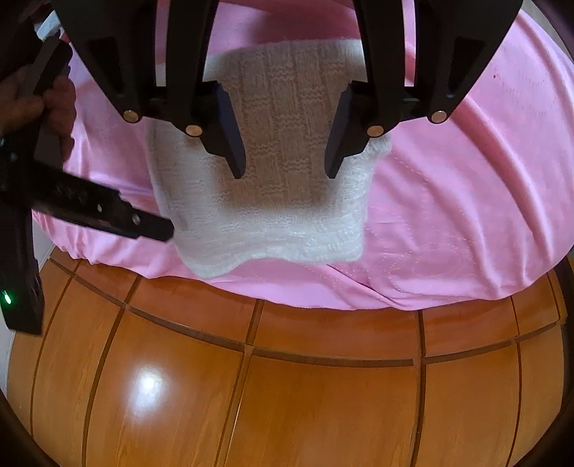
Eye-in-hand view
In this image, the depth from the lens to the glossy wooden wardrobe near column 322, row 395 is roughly 0.357 m.
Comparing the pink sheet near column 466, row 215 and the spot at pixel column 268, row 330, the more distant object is the spot at pixel column 268, row 330.
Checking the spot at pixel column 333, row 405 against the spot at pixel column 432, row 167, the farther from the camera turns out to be the spot at pixel column 333, row 405.
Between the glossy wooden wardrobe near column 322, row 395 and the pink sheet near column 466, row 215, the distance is 0.428 m.
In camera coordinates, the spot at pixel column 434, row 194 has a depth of 0.235 m.
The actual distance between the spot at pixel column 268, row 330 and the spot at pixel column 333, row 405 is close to 0.231 m.
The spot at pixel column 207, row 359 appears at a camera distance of 0.412 m.
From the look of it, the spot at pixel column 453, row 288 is 0.358 m from the camera.
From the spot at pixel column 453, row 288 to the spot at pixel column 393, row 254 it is 0.208 m.
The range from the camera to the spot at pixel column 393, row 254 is 0.322 m.
